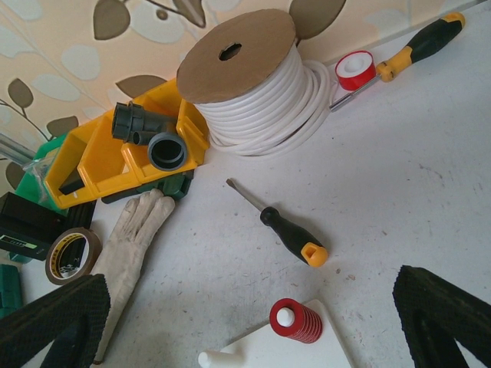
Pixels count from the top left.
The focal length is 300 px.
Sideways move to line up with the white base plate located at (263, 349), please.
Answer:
right by 1.6 cm
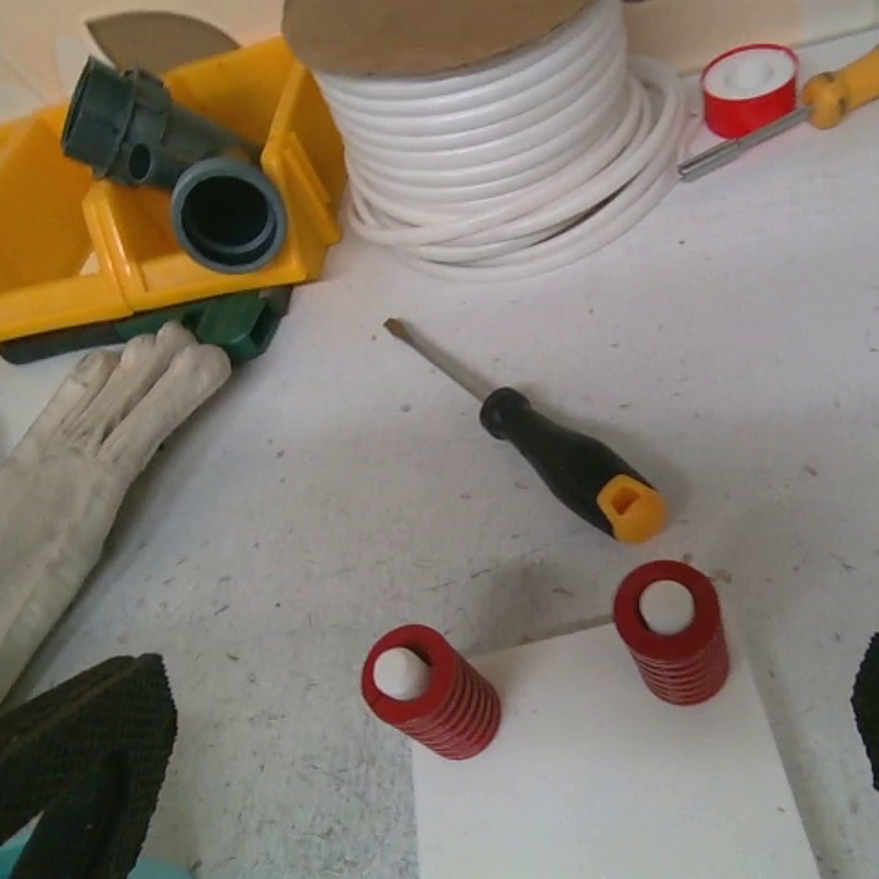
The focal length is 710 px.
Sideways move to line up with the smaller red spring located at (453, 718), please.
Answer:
left by 1.5 cm
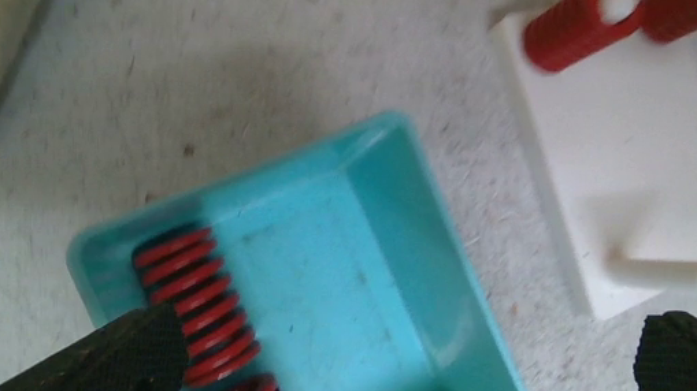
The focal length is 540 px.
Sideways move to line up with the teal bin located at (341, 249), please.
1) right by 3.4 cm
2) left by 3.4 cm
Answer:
2)
